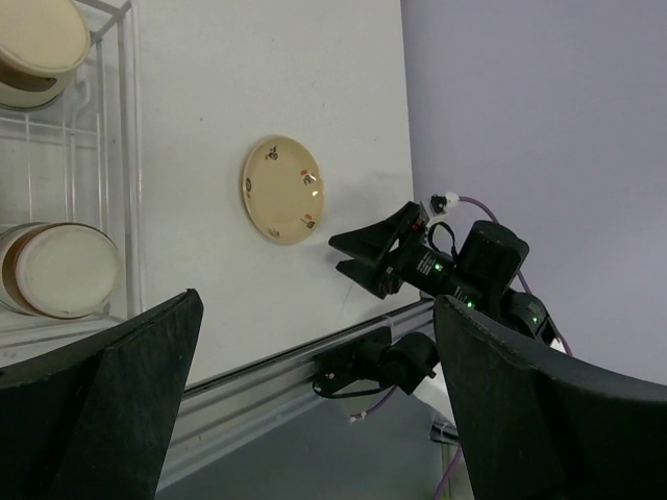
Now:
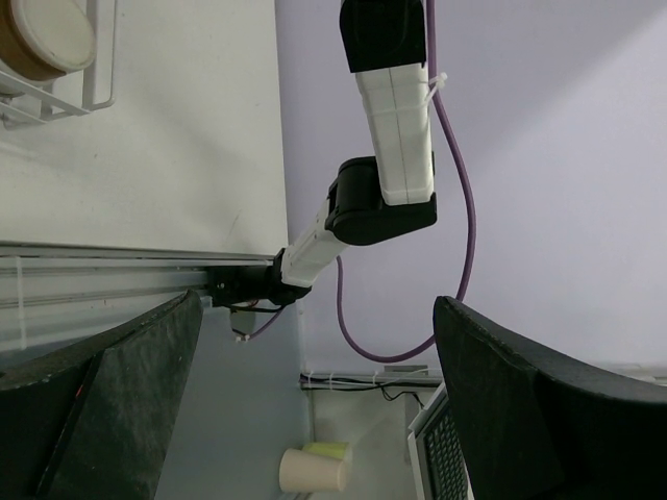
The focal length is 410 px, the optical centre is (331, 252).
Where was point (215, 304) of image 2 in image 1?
[322, 395]
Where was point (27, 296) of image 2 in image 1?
hidden
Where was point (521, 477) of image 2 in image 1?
on the gripper
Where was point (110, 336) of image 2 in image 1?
on the gripper
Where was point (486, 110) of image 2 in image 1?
out of view
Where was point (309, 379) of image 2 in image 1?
[441, 432]
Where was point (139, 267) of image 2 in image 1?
[235, 388]
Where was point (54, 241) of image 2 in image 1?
hidden
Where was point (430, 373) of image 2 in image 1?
hidden
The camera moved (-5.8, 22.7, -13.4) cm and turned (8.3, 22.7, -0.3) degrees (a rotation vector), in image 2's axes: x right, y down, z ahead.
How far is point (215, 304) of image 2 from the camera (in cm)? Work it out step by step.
Match in image 1: (322, 395)
Lens distortion: small
Without the rotation = (322, 395) rotated by (-8.3, -22.7, 0.3) degrees = (140, 484)
Disparity in y = 484 − 304 = 180 px
Pixels from centre = 484 − 252 = 232 px
Depth = (focal length × move down − pixels from centre × move ahead) / disparity = (410 × 22.7 − 232 × (-13.4)) / 180 = (9307 − (-3108.8)) / 180 = 12415.8 / 180 = 69.0 cm
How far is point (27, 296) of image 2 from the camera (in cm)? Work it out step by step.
Match in image 1: hidden, so can't triangulate
Depth ≈ 40.4 cm
